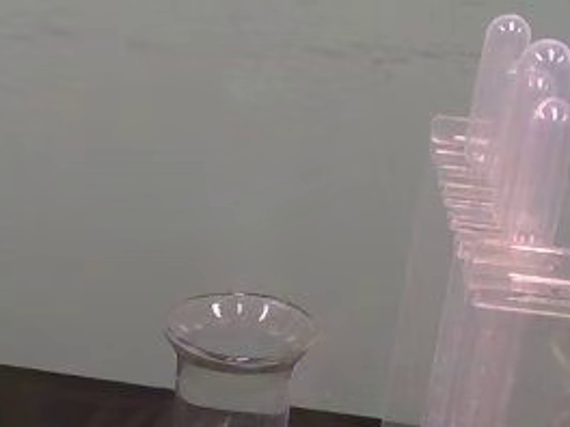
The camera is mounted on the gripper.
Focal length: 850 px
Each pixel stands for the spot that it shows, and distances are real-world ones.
Between the spot at pixel (x=400, y=63) and the spot at pixel (x=378, y=22), how far is it? Roughly is fine. Don't use digits. Four centimetres.
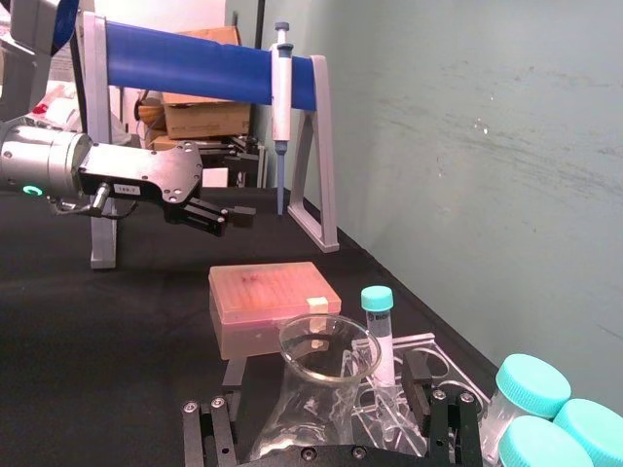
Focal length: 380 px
Between the spot at pixel (x=528, y=39) and the spot at pixel (x=91, y=357), how far is it? Roughly is fine. Don't use digits. Seventy-five centimetres.
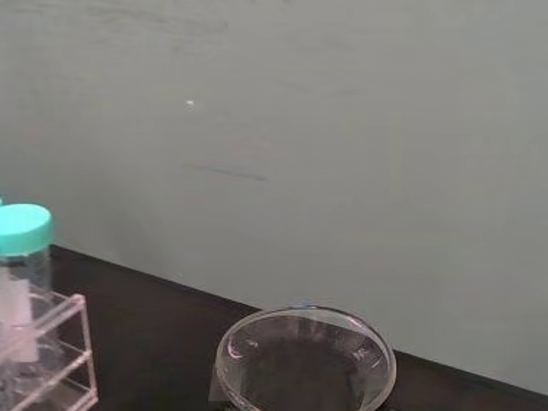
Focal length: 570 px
Between the spot at pixel (x=159, y=19) and the spot at pixel (x=502, y=262), how far is it? Roughly is fine. Don't use digits. Forty-eight centimetres.
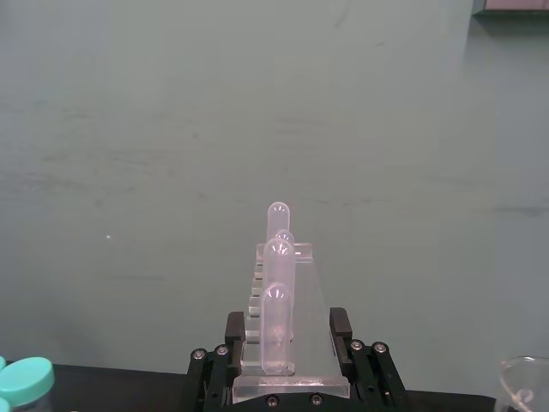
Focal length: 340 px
Between the spot at pixel (x=45, y=63) and the spot at pixel (x=431, y=251), how far is it? Roughly is fine. Don't use digits. Seventy-six centimetres.
